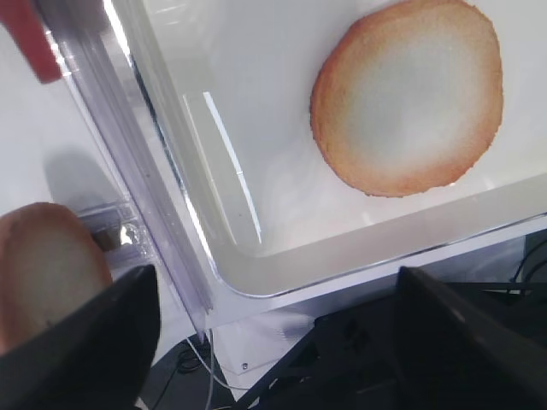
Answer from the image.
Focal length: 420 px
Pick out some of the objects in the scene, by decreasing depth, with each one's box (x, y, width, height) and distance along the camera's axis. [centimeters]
white plastic tray: [144, 0, 403, 296]; 23.8 cm
clear plastic container: [0, 0, 211, 332]; 19.6 cm
round bread slice: [310, 0, 193, 197]; 19.6 cm
round bread slice: [0, 203, 112, 151]; 16.5 cm
red plastic object: [0, 0, 62, 83]; 10.6 cm

